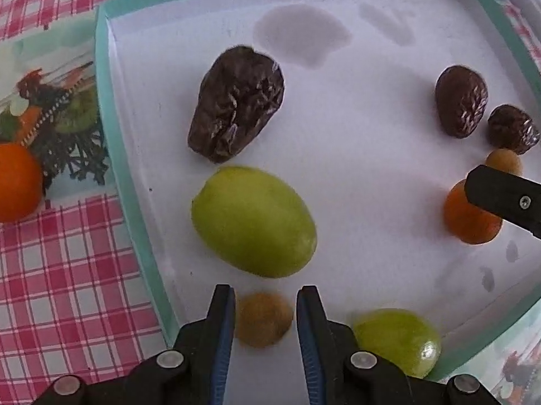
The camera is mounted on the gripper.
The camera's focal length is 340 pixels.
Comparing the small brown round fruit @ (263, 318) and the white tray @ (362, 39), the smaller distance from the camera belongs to the small brown round fruit.
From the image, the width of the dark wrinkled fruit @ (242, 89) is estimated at 3.5 cm.
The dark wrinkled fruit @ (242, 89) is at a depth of 14.3 cm.
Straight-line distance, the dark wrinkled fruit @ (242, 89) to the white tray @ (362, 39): 10.8 cm.
